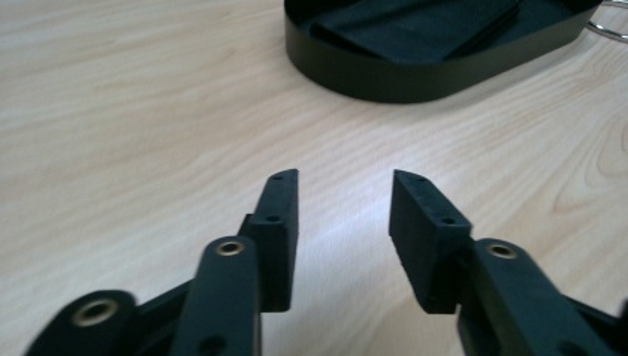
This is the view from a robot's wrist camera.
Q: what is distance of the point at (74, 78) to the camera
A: 21.8cm.
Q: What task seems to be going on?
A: It isn't clear, but the open gripper may be about to reach for something on the table.
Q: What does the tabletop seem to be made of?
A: Wood or wood-look laminate
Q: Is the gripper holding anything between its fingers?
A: No, there is nothing between the gripper's fingers.
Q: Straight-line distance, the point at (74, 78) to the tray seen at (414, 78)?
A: 22.5cm.
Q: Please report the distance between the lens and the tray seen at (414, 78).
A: 19.9cm.
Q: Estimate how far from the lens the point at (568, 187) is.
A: 17.3cm.
